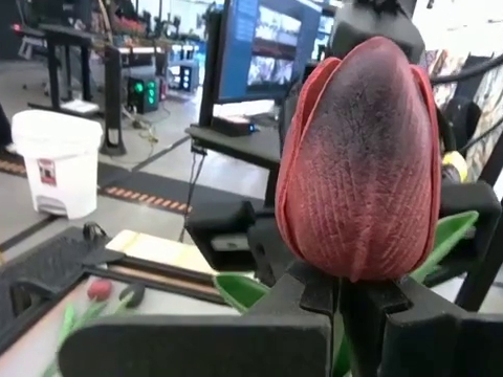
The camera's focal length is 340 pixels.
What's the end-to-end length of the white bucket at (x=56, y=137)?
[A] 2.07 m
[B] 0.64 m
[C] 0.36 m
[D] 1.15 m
B
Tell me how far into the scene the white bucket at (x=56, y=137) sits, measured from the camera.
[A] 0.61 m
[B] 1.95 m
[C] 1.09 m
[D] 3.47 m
B
